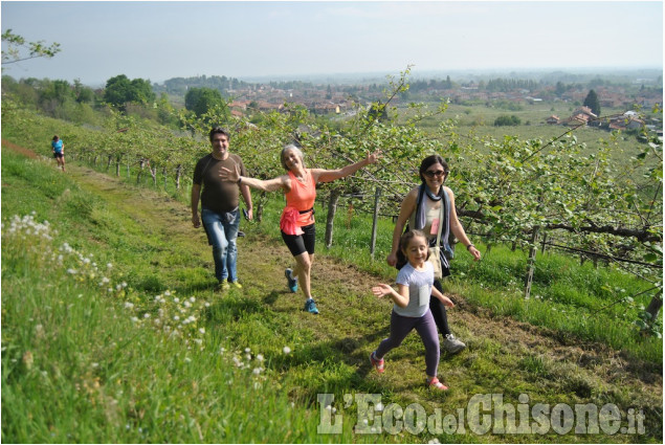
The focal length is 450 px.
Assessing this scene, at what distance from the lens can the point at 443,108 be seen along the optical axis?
316 inches

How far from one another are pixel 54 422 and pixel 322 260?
541 centimetres

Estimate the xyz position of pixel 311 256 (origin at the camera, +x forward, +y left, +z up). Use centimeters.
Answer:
(512, 24, -38)

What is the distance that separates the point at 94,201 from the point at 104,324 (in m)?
7.61

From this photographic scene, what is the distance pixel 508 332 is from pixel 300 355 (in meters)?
2.32

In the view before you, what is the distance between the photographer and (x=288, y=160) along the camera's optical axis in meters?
4.67

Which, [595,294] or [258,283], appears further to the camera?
[595,294]

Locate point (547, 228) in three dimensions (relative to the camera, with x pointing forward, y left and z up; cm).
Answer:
(611, -293, -9)

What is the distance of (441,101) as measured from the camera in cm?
839

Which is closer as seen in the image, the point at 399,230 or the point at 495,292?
the point at 399,230

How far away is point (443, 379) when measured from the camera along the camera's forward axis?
391cm

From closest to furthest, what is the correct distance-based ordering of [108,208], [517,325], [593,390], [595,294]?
[593,390] < [517,325] < [595,294] < [108,208]

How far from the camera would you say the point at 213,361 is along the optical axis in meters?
3.17

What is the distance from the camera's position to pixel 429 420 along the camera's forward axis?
3375 millimetres

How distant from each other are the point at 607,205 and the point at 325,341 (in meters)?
4.69

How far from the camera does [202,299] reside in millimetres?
5168

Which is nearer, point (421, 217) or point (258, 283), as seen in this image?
point (421, 217)

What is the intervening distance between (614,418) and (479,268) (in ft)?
16.2

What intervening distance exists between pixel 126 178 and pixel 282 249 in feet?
63.5

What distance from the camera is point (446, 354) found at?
14.2ft

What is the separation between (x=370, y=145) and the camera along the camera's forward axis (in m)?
7.34

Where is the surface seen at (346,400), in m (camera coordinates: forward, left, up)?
(3.49, -0.11, -1.39)

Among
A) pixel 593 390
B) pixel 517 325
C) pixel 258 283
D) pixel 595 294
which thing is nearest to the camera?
pixel 593 390
